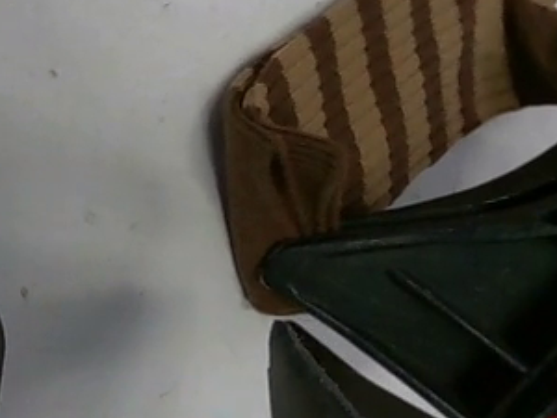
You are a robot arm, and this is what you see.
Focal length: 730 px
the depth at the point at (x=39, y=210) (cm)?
Roughly 16.0 centimeters.
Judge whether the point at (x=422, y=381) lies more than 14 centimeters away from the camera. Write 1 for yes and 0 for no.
1
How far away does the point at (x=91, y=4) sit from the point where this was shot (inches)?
Roughly 6.2 inches.
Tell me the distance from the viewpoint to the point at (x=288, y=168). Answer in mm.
Roughly 201 millimeters.
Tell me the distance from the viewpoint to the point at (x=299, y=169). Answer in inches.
Roughly 8.0 inches.
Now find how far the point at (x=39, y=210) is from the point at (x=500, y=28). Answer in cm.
Roughly 19.6 centimeters.
